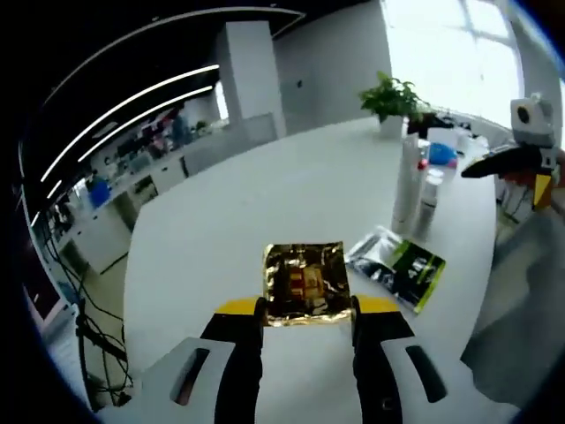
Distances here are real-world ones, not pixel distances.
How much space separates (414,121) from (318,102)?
7.266ft

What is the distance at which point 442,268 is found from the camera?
239mm

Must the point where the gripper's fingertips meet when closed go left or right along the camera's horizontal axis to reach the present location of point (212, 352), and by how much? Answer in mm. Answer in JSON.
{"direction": "left", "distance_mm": 31}

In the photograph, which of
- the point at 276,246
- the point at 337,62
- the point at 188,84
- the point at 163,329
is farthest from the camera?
the point at 188,84

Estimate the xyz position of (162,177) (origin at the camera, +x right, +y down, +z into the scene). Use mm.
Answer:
(-1552, -452, 1637)

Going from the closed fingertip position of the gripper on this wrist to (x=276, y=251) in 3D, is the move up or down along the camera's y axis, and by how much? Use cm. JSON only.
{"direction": "up", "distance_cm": 2.4}

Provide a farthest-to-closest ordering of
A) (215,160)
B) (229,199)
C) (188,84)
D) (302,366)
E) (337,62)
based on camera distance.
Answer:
(188,84), (337,62), (215,160), (229,199), (302,366)

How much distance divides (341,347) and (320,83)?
3.083 metres

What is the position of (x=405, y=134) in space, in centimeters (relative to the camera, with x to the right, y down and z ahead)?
(59.2, -47.0, 87.1)

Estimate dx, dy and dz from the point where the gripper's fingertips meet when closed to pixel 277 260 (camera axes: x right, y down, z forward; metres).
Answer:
(-0.015, -0.018, 0.014)

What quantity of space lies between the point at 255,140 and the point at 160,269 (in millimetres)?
1712

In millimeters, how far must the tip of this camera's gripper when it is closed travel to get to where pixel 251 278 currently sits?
207

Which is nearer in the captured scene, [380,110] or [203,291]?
[203,291]

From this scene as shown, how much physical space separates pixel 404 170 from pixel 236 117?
275.0cm

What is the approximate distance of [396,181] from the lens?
0.484 metres

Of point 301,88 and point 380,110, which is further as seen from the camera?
point 301,88

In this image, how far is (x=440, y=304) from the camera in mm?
197

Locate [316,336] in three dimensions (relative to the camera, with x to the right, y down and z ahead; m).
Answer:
(0.020, 0.156, 0.210)

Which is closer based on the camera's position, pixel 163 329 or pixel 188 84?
pixel 163 329

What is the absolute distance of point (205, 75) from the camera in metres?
3.436

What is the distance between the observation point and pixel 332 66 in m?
2.021

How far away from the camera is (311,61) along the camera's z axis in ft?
7.048

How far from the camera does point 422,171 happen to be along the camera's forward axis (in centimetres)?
28.0

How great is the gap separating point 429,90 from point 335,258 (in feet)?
7.876

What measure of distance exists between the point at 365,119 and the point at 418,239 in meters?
1.436

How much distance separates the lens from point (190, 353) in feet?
0.153

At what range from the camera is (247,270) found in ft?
1.049
